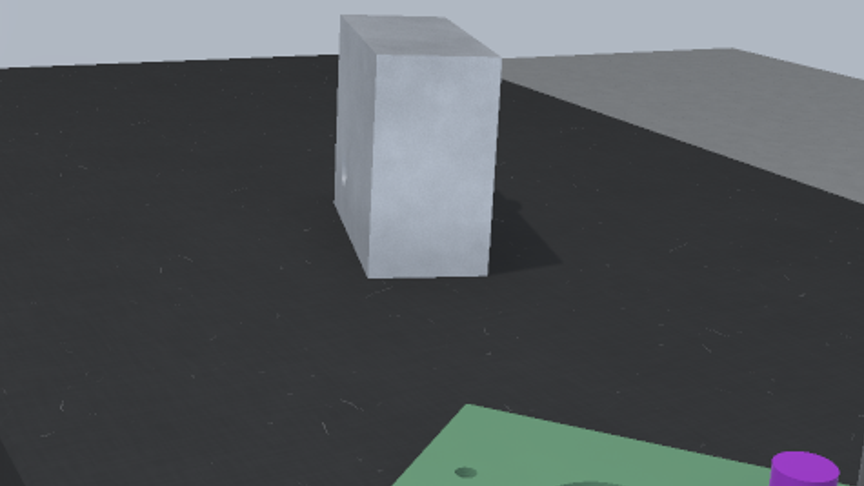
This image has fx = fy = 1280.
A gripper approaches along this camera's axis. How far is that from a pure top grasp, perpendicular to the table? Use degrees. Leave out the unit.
72
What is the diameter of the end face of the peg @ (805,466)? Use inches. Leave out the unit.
0.8
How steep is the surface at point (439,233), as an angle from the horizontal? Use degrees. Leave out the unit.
90
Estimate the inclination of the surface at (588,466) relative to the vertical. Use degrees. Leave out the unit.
90
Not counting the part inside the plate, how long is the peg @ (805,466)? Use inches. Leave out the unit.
0.7
